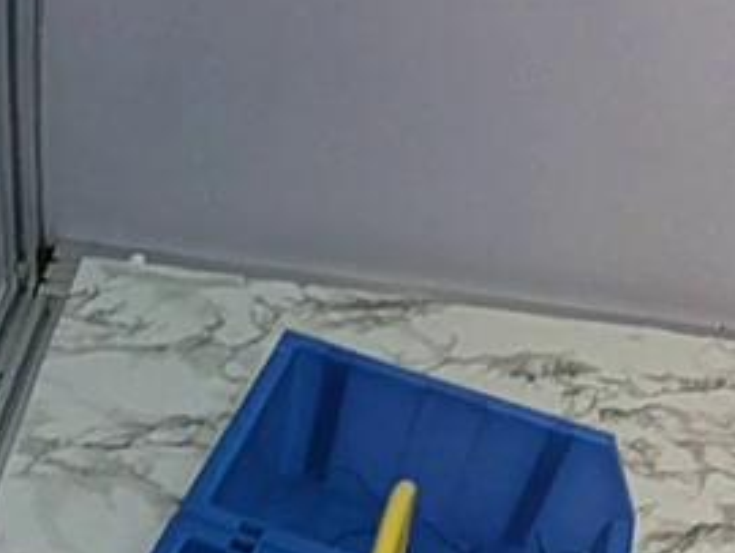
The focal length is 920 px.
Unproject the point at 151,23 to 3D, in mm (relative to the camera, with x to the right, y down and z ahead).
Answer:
(-160, -189, 656)

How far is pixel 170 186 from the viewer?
73.9 cm

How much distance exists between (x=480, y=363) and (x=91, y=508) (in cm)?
32.5

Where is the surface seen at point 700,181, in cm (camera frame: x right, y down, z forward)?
(28.3, -8.1, 74.3)

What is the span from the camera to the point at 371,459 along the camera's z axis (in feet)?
1.844

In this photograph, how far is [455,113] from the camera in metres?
0.706

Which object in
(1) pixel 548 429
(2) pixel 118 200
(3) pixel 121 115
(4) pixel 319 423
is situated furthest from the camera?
(2) pixel 118 200

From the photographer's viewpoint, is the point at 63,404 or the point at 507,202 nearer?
the point at 63,404

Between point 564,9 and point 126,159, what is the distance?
1.193ft

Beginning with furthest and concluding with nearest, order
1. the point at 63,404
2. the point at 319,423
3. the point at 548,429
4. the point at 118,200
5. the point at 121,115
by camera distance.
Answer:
the point at 118,200 > the point at 121,115 > the point at 63,404 > the point at 319,423 > the point at 548,429

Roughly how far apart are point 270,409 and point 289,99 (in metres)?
0.281

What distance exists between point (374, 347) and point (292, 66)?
225 mm

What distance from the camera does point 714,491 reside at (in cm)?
64.7

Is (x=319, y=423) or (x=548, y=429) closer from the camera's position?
(x=548, y=429)

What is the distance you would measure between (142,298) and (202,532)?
0.332 m

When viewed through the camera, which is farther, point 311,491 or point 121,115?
point 121,115

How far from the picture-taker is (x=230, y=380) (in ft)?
2.157

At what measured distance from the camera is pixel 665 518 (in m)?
0.617

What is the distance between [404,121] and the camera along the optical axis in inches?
27.89

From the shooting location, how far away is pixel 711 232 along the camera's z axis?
0.774m

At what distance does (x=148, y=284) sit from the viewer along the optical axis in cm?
73.1

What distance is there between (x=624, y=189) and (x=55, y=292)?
47.8 centimetres

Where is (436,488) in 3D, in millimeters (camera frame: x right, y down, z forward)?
(43, 131, 560)
